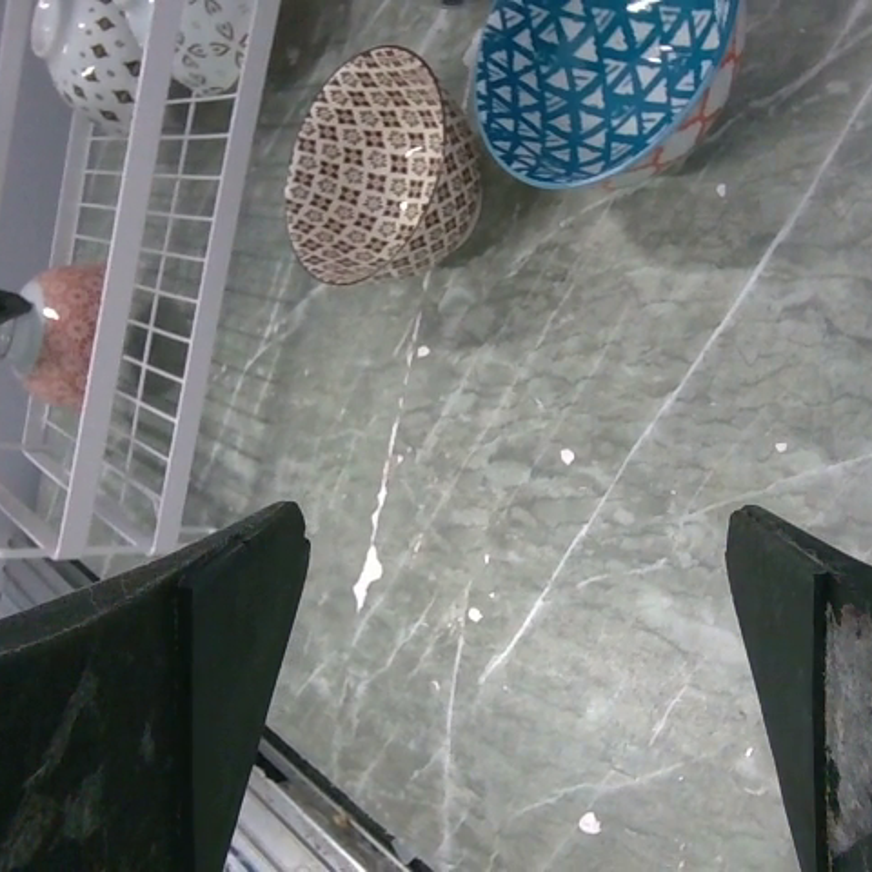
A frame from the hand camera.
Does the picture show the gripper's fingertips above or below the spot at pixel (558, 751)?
The gripper's fingertips appear above the spot at pixel (558, 751) in the picture.
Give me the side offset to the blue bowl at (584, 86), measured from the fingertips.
It's 0.8 in to the right.
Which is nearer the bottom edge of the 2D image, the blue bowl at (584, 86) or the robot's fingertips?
The robot's fingertips are closer to the bottom edge than the blue bowl at (584, 86).
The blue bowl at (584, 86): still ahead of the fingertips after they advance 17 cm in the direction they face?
Yep.
